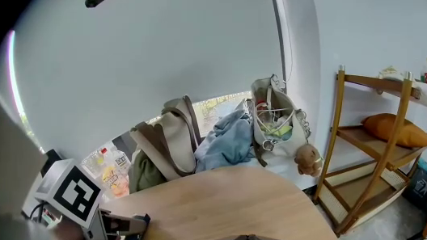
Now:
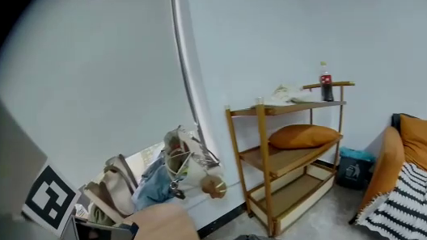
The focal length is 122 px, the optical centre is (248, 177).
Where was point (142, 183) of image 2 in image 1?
[212, 137]
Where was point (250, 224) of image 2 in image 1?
[315, 212]
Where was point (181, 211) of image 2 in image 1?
[286, 183]
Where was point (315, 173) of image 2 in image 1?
[386, 176]
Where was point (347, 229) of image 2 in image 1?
out of view
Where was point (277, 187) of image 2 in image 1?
[348, 179]
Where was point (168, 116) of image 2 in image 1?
[255, 64]
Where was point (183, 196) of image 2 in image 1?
[263, 163]
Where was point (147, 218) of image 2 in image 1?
[225, 183]
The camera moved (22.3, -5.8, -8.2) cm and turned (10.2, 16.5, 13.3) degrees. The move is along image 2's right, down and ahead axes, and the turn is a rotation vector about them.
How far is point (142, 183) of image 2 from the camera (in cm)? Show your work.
Match in image 1: (212, 137)
Lens distortion: too large to triangulate
Depth ~ 47.6 cm
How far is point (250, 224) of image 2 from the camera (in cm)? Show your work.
Match in image 1: (315, 212)
Lens distortion: too large to triangulate
Depth ~ 79.5 cm
